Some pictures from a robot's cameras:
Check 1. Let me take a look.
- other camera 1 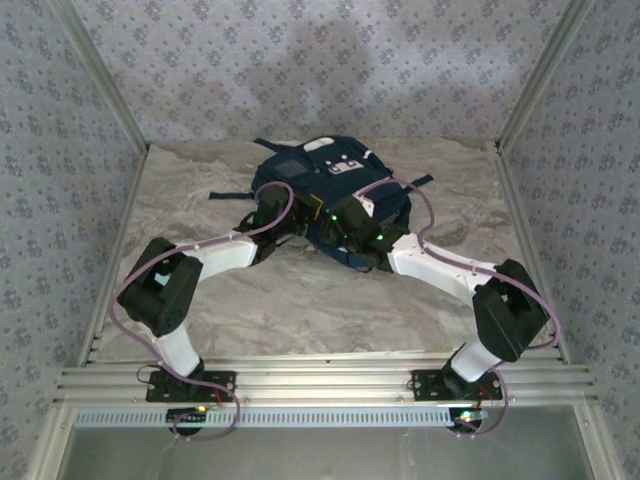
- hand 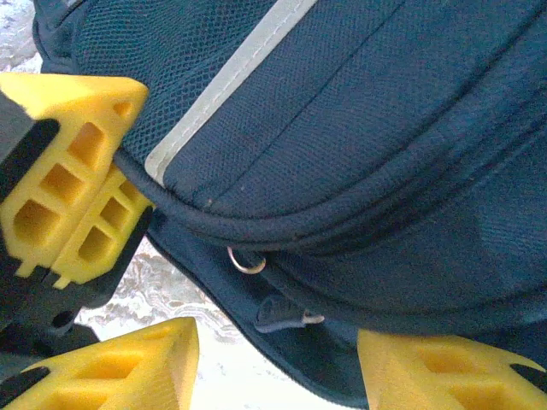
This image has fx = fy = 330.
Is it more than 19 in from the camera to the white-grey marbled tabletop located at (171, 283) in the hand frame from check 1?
Nope

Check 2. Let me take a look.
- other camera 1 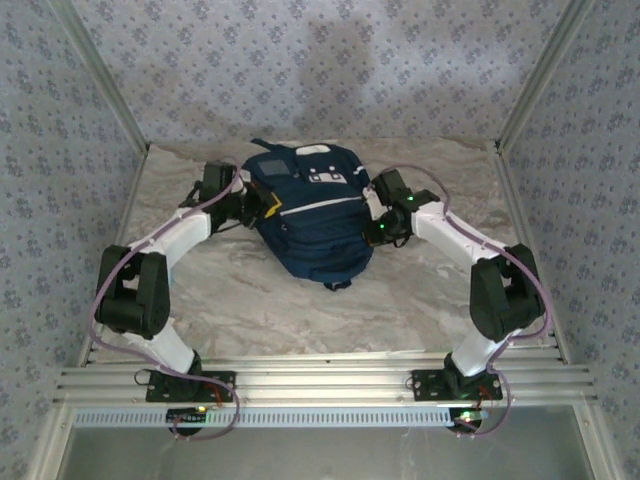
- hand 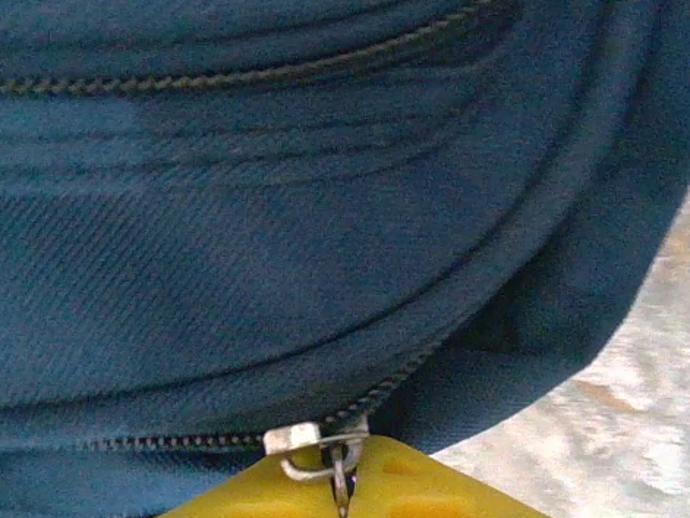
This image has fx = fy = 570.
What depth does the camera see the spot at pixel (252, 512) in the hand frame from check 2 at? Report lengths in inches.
2.8 in

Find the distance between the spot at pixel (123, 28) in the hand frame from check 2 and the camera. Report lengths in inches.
2.2 in

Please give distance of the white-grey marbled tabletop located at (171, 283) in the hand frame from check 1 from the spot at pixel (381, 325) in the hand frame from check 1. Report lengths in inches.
9.2 in

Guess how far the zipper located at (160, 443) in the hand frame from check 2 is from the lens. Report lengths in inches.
2.9 in

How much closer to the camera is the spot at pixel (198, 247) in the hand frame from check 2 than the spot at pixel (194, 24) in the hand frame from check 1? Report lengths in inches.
1.2 in

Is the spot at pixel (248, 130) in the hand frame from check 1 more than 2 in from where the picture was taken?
Yep

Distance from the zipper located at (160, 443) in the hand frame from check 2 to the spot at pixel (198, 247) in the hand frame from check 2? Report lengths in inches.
1.0 in

